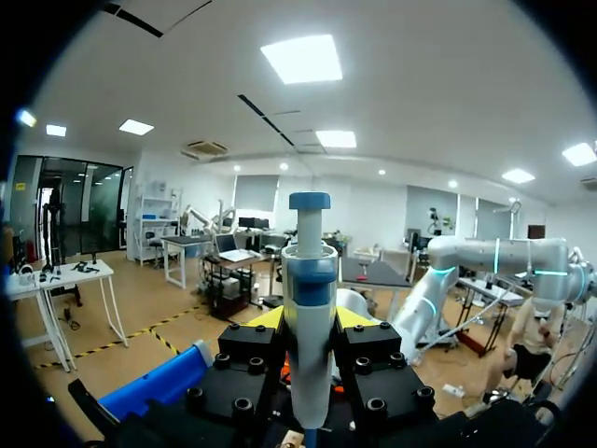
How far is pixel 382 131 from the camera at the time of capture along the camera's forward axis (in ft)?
7.994

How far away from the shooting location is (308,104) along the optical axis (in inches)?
79.06

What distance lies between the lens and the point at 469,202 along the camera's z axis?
4.484 meters

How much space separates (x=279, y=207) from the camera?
5766 millimetres

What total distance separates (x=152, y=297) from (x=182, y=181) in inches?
132.48

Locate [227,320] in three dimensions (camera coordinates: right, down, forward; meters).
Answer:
(-0.946, 1.029, 2.031)

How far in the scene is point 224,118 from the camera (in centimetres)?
234.7

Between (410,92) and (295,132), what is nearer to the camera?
(410,92)

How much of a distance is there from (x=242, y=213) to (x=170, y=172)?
2.689 m

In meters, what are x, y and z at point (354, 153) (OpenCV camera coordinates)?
(0.909, -1.561, 3.602)

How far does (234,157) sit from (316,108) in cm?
283.0

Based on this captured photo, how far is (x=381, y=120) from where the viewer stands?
2150 millimetres

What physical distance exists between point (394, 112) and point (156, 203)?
16.353ft

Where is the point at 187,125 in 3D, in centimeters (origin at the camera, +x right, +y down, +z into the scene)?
(-194.1, -174.4, 243.0)

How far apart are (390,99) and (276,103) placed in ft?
4.347

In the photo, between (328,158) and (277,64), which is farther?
(328,158)

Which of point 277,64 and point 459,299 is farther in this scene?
point 459,299

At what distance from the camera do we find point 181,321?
5.801ft

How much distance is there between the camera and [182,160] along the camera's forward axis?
13.729 feet

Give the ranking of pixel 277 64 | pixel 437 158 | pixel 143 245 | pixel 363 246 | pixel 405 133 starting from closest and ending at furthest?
pixel 277 64 → pixel 405 133 → pixel 437 158 → pixel 143 245 → pixel 363 246

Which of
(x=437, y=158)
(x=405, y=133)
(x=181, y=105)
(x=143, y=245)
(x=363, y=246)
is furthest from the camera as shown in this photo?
(x=363, y=246)

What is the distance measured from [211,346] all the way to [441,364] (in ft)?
7.588

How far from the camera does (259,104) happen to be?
6.639 ft
